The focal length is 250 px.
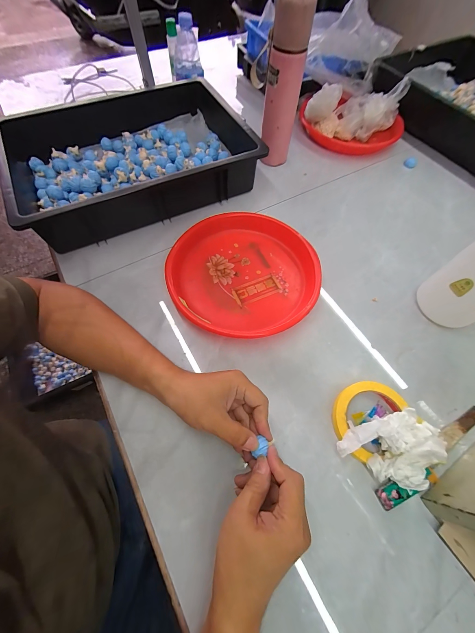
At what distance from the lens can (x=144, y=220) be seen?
475 millimetres

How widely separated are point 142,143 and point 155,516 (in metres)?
0.699

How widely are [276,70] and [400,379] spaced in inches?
22.18

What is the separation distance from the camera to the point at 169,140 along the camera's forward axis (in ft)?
1.880

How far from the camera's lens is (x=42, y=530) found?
10.39 inches

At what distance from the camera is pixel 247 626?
0.683 ft

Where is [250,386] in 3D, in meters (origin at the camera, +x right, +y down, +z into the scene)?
(0.015, 0.085, 0.298)

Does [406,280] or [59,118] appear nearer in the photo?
[406,280]

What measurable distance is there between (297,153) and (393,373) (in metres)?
0.544

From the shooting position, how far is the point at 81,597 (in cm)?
29.2

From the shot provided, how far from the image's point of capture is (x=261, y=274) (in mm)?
448

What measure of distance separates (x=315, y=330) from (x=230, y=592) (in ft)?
1.037

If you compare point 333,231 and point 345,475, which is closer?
point 345,475

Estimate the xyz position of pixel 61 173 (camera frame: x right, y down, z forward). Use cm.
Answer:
(-35.6, -29.0, 50.2)

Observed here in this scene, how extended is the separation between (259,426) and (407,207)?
54.9 centimetres

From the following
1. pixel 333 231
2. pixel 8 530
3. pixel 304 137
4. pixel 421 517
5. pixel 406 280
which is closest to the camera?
pixel 8 530

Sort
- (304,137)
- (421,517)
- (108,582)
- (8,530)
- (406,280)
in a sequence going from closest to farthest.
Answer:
(8,530) < (421,517) < (108,582) < (406,280) < (304,137)

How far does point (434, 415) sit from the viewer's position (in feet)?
1.153

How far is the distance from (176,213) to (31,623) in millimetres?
577

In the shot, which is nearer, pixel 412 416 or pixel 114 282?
pixel 412 416

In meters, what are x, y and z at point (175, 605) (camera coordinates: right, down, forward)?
(-0.066, 0.312, 0.267)

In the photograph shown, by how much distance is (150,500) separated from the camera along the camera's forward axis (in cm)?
29.6

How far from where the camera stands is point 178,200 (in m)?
0.478
